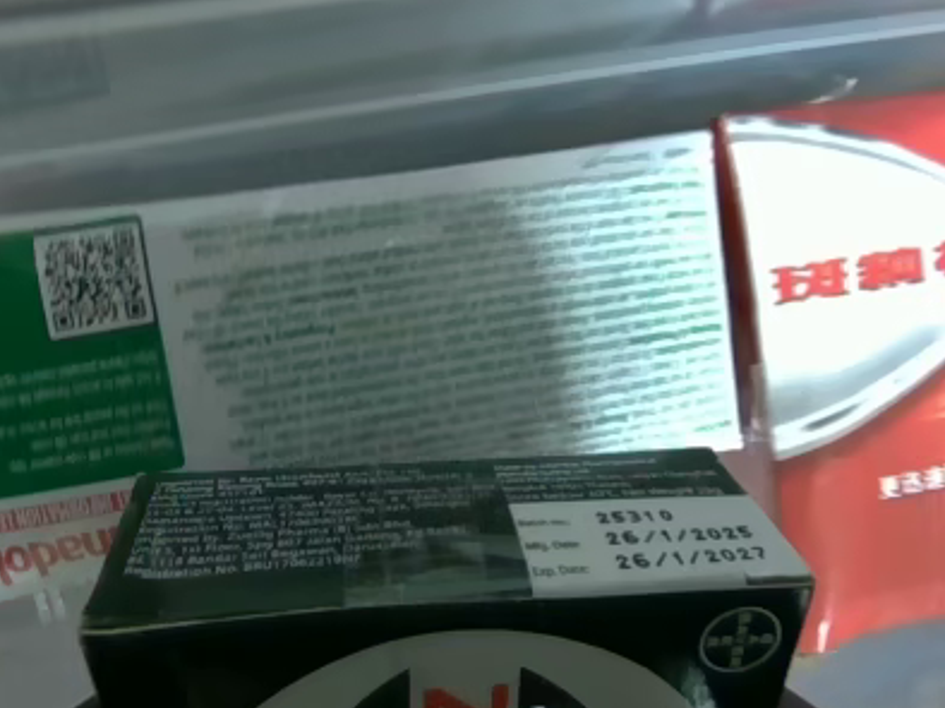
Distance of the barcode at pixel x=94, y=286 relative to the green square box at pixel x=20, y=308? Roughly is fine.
1 cm
